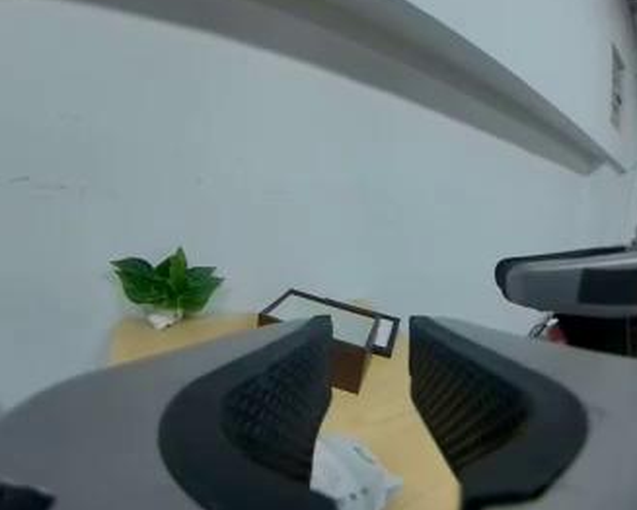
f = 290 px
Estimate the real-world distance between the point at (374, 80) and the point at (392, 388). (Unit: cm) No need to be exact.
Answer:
Approximately 71 centimetres
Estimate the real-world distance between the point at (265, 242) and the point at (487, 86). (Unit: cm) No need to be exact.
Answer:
Approximately 92 centimetres
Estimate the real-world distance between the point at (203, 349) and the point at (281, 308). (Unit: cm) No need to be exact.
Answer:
Approximately 51 centimetres
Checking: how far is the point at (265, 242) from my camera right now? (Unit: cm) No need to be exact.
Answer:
Approximately 70 centimetres
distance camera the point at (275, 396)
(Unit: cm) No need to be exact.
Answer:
Approximately 9 centimetres
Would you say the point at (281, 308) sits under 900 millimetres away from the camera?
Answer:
Yep
